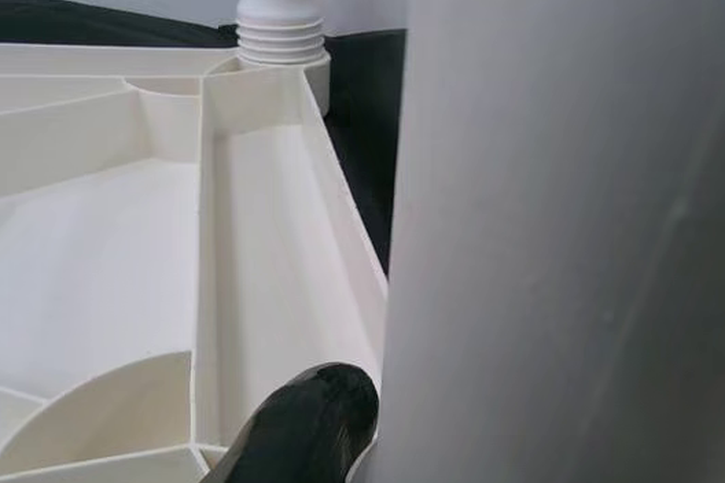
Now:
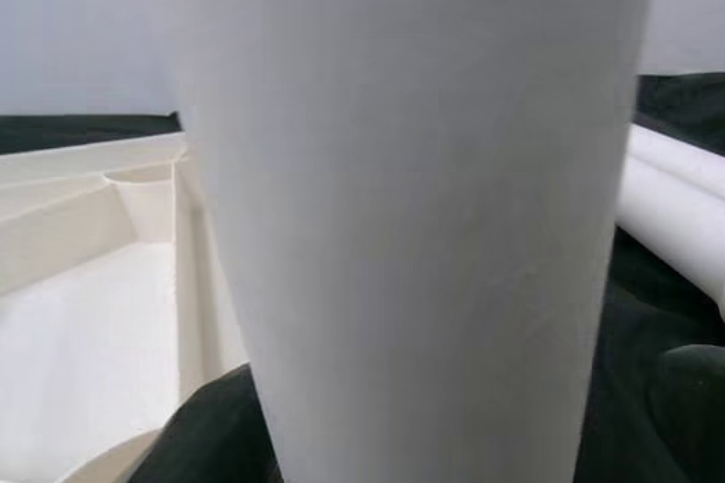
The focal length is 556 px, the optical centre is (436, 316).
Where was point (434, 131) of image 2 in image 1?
out of view
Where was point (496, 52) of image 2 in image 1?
out of view
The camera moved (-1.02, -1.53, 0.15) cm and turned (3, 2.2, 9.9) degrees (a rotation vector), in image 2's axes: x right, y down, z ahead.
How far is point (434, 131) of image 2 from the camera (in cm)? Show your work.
In image 1: out of view, so can't triangulate
Depth ≈ 4.1 cm
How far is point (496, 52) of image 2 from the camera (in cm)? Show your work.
In image 1: out of view, so can't triangulate
Depth ≈ 3.9 cm
